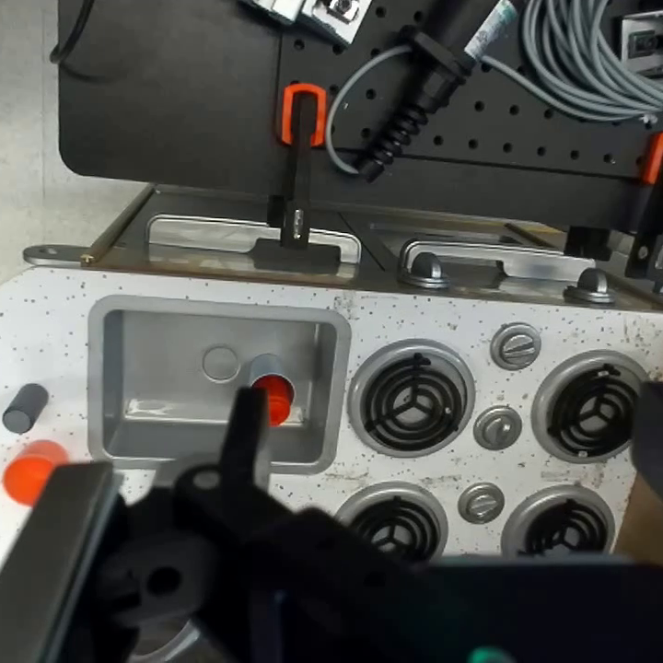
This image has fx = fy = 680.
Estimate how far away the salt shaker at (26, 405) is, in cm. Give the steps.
Physical size ≈ 5.3 cm
Endpoints: (10, 431), (40, 385)
Size in pixels = √((40 − 10)² + (431 − 385)²) = 55 px
Distance from the camera = focal length × physical size / size in pixels = 680 × 5.3 / 55 = 65.5 cm
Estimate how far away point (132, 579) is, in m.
0.099
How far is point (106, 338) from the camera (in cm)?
63.9
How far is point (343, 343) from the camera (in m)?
0.685
